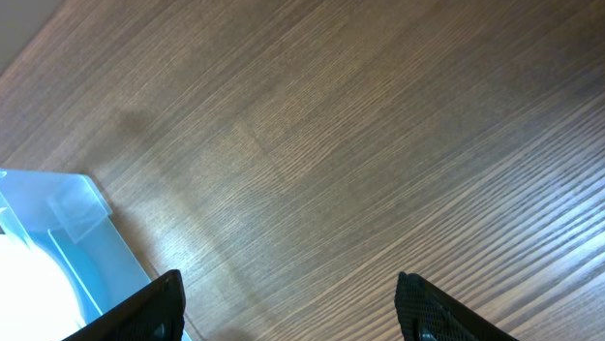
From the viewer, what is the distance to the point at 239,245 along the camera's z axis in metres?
0.379

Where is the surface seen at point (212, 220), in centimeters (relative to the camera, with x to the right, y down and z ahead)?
(-11.1, 6.1, 38.4)

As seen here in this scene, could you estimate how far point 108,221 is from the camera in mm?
405

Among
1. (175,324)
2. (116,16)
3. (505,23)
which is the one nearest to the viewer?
(175,324)

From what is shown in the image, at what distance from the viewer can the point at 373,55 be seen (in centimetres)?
34.5

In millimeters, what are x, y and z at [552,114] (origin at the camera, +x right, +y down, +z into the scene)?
(250, -56, 315)

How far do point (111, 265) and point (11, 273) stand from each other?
169 millimetres

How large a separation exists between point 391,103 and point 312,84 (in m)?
0.090

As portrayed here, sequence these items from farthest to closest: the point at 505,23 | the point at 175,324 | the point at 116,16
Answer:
the point at 116,16 → the point at 505,23 → the point at 175,324

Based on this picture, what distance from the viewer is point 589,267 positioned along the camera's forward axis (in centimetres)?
31.3

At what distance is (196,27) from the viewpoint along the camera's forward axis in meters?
0.382

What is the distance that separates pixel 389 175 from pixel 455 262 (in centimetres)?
11.4

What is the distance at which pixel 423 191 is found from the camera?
1.113 ft

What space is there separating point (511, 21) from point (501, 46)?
26 millimetres

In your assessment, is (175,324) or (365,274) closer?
(175,324)

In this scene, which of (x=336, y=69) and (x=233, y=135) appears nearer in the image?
(x=336, y=69)

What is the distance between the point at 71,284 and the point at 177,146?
7.26 inches

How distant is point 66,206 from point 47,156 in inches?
4.60

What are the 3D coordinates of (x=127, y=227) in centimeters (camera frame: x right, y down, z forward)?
(-22.9, 7.4, 40.6)

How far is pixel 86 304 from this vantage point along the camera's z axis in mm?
320

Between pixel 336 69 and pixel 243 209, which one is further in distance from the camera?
pixel 243 209

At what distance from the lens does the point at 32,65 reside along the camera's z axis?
0.427 m

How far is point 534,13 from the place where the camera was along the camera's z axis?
1.036 feet
